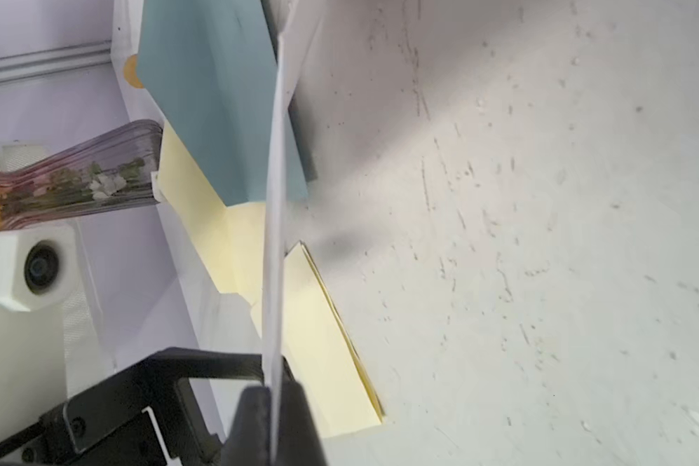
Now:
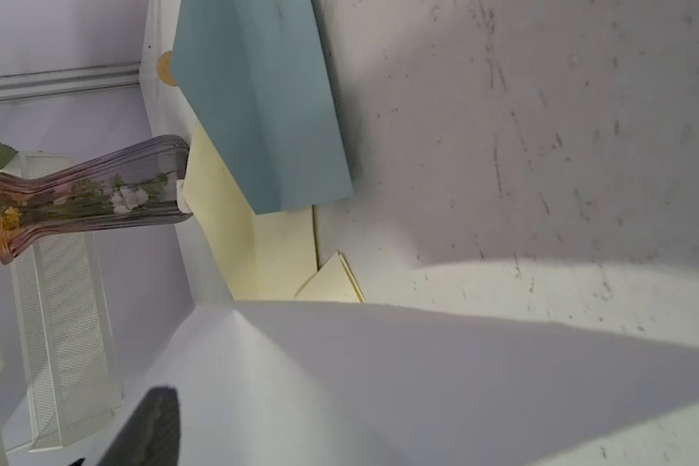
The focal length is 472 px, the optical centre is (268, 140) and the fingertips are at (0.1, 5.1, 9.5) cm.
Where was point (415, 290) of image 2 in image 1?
[364, 281]
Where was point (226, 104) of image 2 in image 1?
[193, 104]
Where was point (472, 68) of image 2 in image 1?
[402, 97]
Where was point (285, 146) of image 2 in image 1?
[248, 146]
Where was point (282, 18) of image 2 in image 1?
[240, 25]
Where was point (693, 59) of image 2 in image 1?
[566, 116]
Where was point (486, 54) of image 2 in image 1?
[413, 86]
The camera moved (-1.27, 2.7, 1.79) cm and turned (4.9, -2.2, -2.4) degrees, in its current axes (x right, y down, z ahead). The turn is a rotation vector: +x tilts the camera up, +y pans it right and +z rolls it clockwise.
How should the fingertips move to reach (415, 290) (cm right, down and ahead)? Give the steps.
Same point in image 1: (364, 281)
Lens distortion: small
Without the rotation = (364, 281) rotated by (-4.9, 2.2, 2.4) degrees = (379, 332)
Parallax in y = 332 - 290 = 42 px
Pixels from centre = 332 - 140 = 192 px
Depth = (focal length · move down - pixels from centre · move ahead) / parallax = (472 · 2.7 - 192 · 1.79) / 42 = (1274.4 - 343.68) / 42 = 930.72 / 42 = 22.2 cm
Right of the camera ≈ 7.0 cm
Down from the camera ≈ 6.6 cm
Offset = (right, down, depth) - fingertips = (7.0, 6.6, 22.2) - (0.1, 5.1, 9.5) = (6.9, 1.5, 12.7) cm
Between the fingers? no
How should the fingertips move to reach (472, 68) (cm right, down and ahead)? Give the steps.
Same point in image 1: (402, 97)
Lens distortion: small
Without the rotation = (402, 97) rotated by (-4.9, 2.2, 2.4) degrees = (422, 143)
Parallax in y = 143 - 68 = 75 px
Pixels from centre = 143 - 140 = 3 px
Depth = (focal length · move down - pixels from centre · move ahead) / parallax = (472 · 2.7 - 3 · 1.79) / 75 = (1274.4 - 5.37) / 75 = 1269.03 / 75 = 16.9 cm
Right of the camera ≈ 7.3 cm
Down from the camera ≈ -2.4 cm
Offset = (right, down, depth) - fingertips = (7.3, -2.4, 16.9) - (0.1, 5.1, 9.5) = (7.2, -7.5, 7.4) cm
Between the fingers? no
